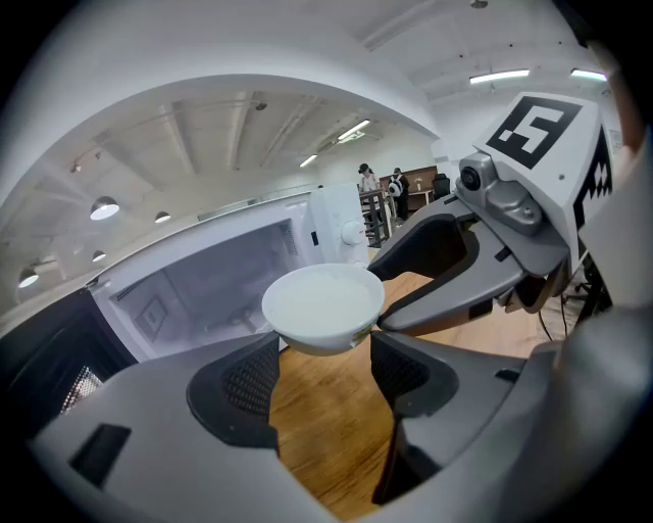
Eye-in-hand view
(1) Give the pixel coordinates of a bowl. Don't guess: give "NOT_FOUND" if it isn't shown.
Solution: (324,304)
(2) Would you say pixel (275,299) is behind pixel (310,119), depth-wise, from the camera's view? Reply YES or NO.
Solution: NO
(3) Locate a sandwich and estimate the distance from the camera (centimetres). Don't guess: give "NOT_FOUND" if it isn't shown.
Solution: NOT_FOUND
